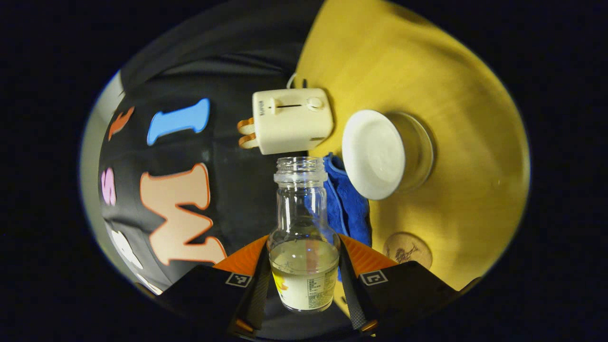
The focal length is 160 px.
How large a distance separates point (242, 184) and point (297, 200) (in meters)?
0.383

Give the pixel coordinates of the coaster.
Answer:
(407, 249)

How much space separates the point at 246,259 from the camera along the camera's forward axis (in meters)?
0.084

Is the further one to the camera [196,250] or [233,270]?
[196,250]

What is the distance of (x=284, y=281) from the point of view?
8.5cm

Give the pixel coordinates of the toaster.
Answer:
[289,121]

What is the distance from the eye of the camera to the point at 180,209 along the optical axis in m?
0.353

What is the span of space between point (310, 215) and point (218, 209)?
1.355 ft

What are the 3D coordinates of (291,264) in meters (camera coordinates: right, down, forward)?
(-0.008, 0.069, 0.084)

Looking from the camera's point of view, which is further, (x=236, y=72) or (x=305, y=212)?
(x=236, y=72)

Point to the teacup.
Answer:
[387,154]

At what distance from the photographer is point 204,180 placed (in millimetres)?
394

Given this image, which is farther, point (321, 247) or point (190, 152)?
point (190, 152)

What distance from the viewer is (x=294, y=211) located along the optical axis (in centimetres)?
9.5

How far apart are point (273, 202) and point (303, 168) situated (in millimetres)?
380

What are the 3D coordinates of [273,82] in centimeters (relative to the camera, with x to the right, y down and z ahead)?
(-10.9, -38.1, 46.2)

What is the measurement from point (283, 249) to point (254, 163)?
1.297ft

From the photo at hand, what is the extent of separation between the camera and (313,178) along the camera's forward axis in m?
0.095

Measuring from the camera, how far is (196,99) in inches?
15.29

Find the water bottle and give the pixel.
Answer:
[304,228]

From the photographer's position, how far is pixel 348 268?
0.075m
